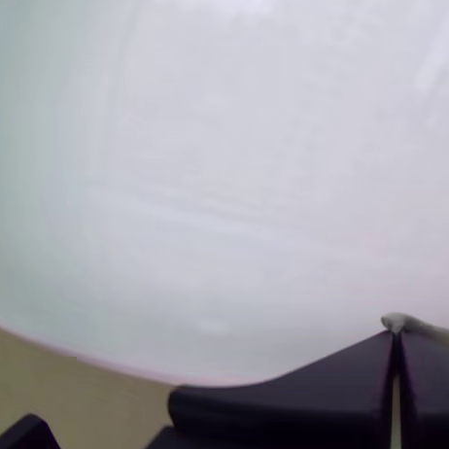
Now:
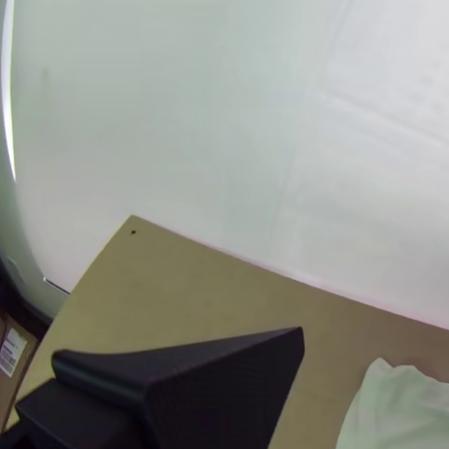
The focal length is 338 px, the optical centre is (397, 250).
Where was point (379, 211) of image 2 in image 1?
[148, 303]
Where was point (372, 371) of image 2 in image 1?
hidden
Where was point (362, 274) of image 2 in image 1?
[162, 356]
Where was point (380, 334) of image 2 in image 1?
hidden
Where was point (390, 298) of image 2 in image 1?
[194, 373]
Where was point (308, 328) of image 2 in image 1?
[125, 412]
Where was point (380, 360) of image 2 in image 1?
hidden
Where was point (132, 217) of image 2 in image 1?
out of view
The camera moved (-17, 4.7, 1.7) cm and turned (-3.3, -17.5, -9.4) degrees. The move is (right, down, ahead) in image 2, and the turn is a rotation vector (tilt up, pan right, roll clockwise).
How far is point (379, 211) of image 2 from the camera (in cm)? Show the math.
Match in image 1: (148, 303)
Lens distortion: too large to triangulate
Estimated depth ≈ 37.2 cm
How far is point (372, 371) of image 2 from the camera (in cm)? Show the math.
Match in image 1: hidden, so can't triangulate
Estimated depth ≈ 36.7 cm
